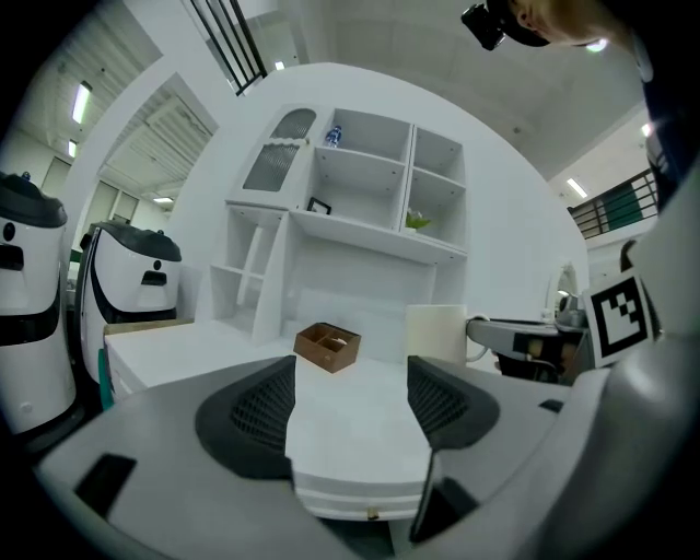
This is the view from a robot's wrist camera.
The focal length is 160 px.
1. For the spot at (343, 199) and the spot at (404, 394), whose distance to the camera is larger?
the spot at (343, 199)
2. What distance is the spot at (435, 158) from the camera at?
75.9 cm
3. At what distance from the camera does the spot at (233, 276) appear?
67.7 cm
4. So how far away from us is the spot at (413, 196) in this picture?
75.8 cm
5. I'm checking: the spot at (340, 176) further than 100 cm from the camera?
no
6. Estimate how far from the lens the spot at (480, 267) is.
79.5 cm
